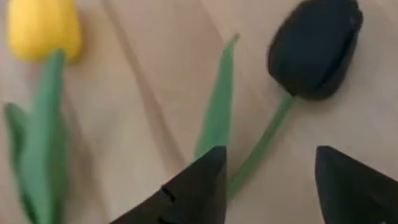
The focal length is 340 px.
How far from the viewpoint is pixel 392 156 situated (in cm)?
13.4

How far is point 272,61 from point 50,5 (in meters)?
0.127

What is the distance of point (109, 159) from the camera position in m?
0.188

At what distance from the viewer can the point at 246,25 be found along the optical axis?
170 millimetres

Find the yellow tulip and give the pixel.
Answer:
(42, 18)

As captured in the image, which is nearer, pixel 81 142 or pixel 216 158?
pixel 216 158

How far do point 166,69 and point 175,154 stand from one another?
4.6 cm

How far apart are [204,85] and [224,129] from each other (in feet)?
0.085

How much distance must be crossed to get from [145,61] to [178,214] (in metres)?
0.137

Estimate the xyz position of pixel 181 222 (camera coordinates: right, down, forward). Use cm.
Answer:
(-0.3, 2.0, 6.2)

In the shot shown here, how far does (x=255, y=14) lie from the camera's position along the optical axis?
17.0 centimetres

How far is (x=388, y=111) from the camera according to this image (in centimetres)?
13.8

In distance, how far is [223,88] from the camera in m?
0.168

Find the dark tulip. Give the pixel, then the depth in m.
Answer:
(315, 43), 0.127 m

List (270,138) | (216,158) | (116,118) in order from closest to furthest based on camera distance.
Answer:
(216,158)
(270,138)
(116,118)

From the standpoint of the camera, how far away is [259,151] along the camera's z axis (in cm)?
15.7

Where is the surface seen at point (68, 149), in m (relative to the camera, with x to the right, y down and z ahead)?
(-0.072, 0.021, 0.199)

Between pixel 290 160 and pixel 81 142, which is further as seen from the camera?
pixel 81 142

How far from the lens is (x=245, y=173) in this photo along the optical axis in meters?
0.157
